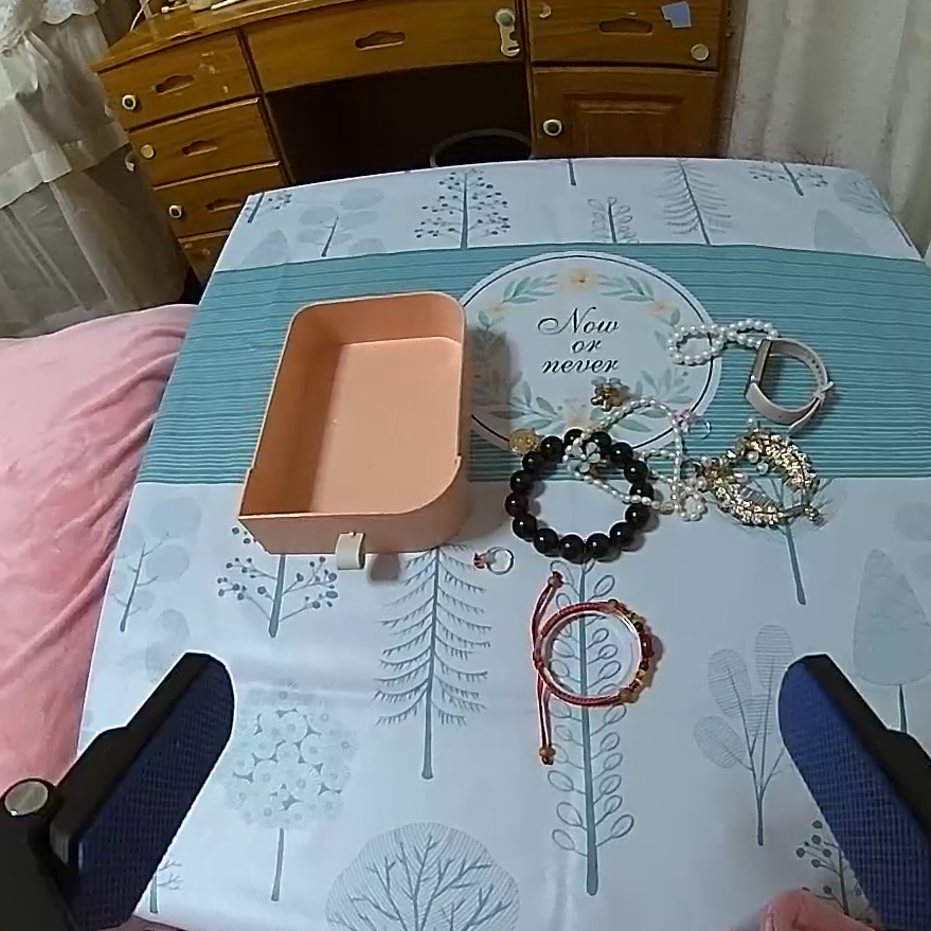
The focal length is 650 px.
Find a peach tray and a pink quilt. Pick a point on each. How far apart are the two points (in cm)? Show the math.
Peach tray: pixel (363, 430), depth ≈ 43.6 cm
Pink quilt: pixel (11, 501), depth ≈ 59.7 cm
Offset across the image ≈ 47.2 cm
Depth offset = 59.7 - 43.6 = 16.1 cm
Total distance = sqrt(offset across the image^2 + depth offset^2) = sqrt(47.2^2 + 16.1^2) = 49.9 cm
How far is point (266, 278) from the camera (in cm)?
53.8
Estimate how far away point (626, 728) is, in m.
0.322
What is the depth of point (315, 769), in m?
0.324
